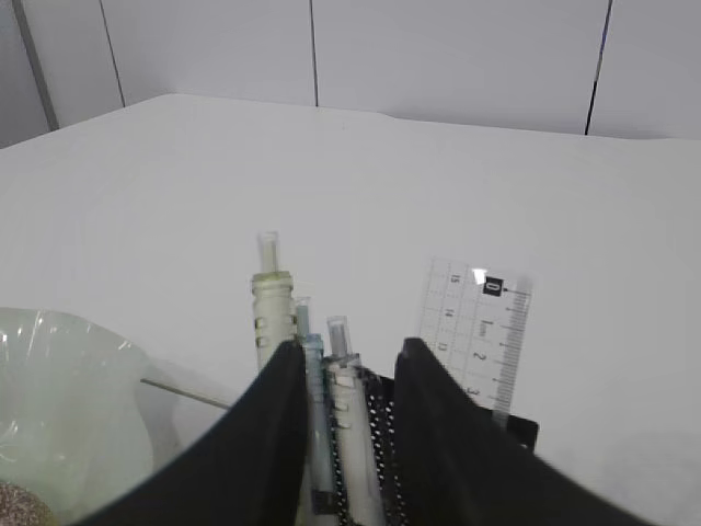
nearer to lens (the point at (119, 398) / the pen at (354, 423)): the pen at (354, 423)
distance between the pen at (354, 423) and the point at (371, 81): 71.0 cm
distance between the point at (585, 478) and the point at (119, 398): 21.7 cm
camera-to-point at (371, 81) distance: 80.0 cm
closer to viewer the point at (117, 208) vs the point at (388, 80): the point at (117, 208)
